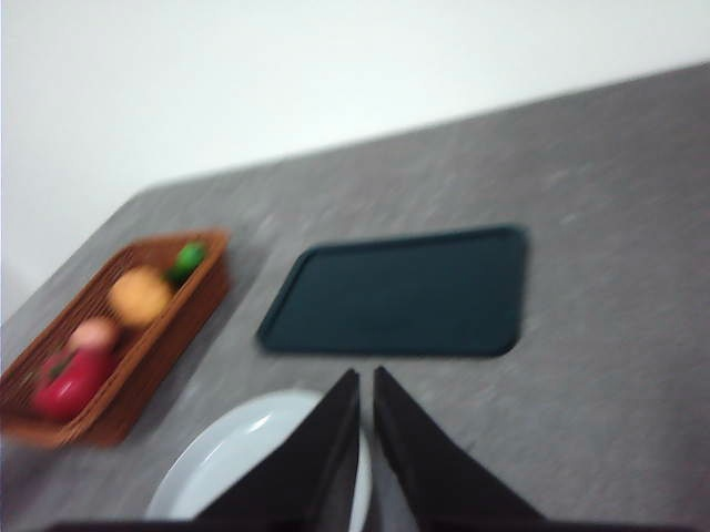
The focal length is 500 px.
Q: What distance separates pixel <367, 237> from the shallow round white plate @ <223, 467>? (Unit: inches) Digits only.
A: 11.5
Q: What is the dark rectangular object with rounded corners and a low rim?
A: A shallow tray
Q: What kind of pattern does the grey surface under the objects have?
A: Mottled, speckled grey
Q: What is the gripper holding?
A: Nothing
